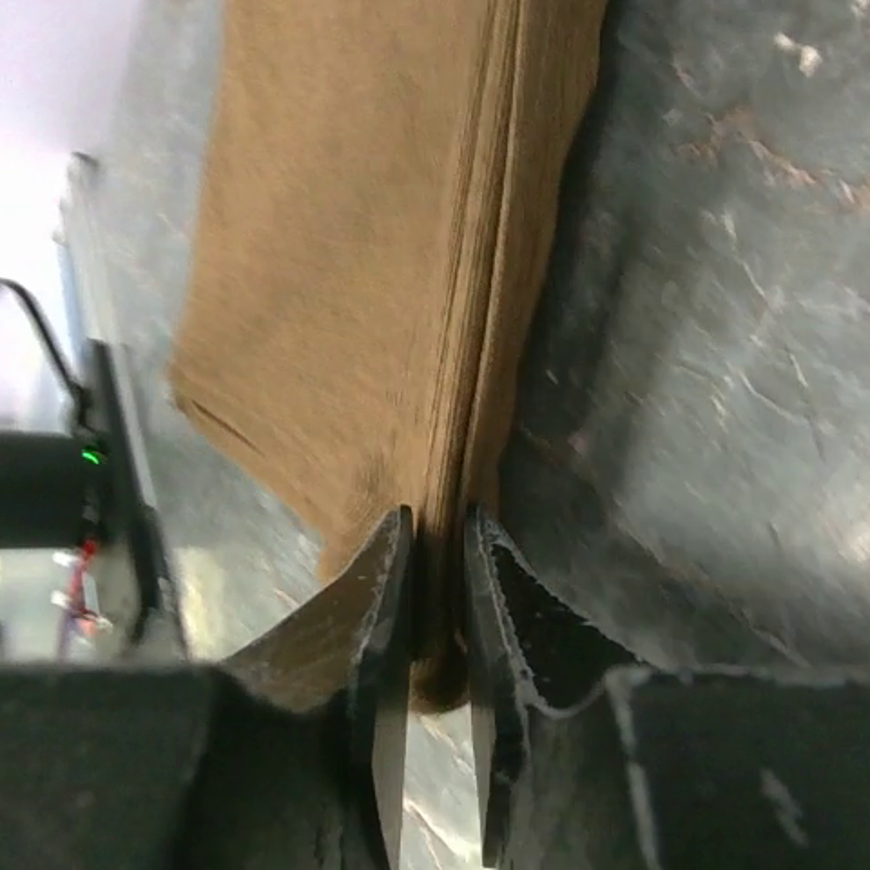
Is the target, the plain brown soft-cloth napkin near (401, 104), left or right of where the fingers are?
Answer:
left
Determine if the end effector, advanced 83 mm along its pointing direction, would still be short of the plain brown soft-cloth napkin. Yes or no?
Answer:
Yes.
